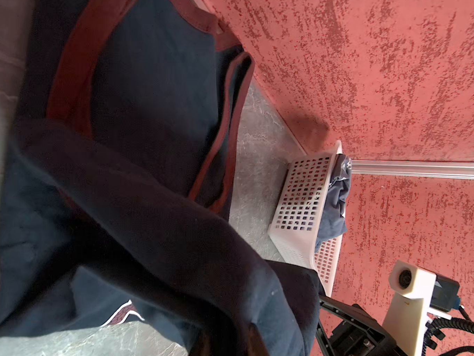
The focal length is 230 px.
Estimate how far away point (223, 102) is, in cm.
29.6
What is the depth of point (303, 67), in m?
0.364
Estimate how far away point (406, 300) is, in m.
0.245
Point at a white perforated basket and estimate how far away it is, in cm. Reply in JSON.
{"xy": [294, 226], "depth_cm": 45.4}
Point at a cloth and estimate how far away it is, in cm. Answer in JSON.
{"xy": [332, 226], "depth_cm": 46.4}
